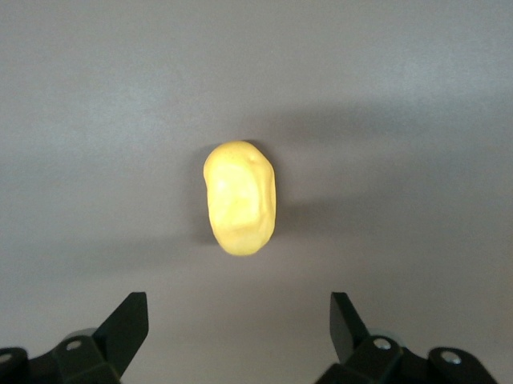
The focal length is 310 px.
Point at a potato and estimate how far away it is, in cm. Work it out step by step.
Location: (239, 198)
Endpoints: (235, 141), (248, 254)
Apparent span = √((248 - 235)² + (254 - 141)²) = 114 px
True span ≈ 8.7 cm
Depth = focal length · true span / apparent span = 310 · 8.7 / 114 = 23.7 cm
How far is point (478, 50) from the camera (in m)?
0.26
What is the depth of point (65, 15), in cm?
24.6
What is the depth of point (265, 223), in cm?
23.7
